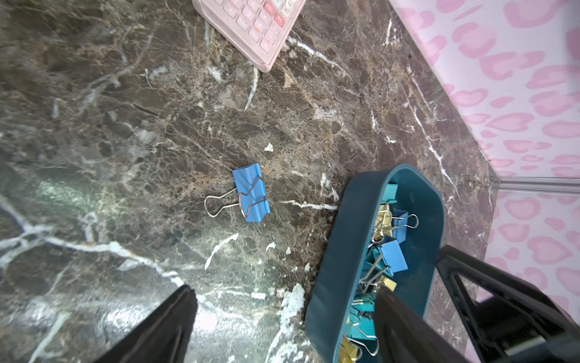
tip-to-pink calculator at (251, 25) offset ... 2.9 cm left, 12.4 cm up, 16.6 cm forward
closer_to_gripper the storage box at (344, 236) vs the loose blue clip at (251, 193) ... the loose blue clip
